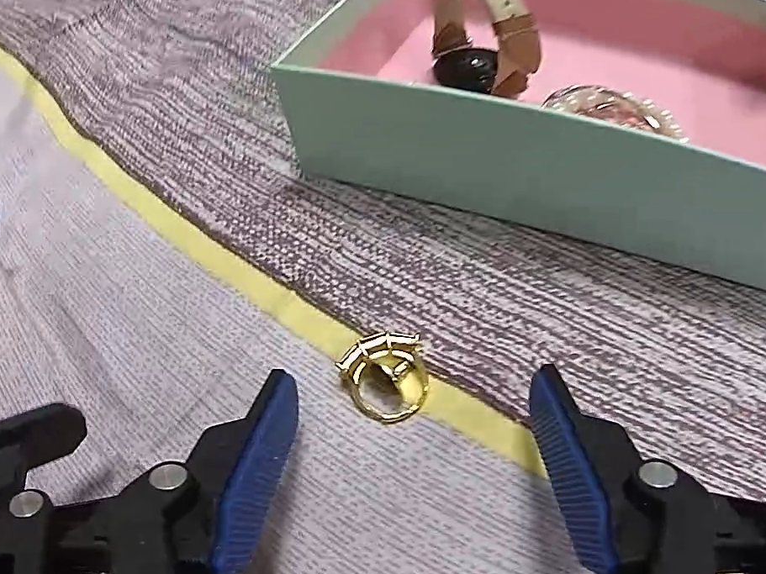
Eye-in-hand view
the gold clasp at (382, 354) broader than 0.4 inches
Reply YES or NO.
YES
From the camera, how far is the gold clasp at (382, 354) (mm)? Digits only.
141
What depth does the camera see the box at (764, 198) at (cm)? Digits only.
12.2
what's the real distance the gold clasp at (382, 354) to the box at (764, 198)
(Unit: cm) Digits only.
11.8
